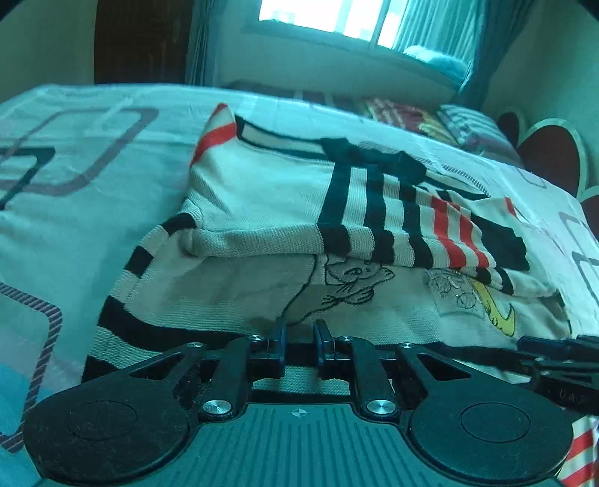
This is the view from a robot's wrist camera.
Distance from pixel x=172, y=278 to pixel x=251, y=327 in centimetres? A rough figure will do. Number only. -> 6
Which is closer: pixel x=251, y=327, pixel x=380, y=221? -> pixel x=251, y=327
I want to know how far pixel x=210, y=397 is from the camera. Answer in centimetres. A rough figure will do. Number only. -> 6
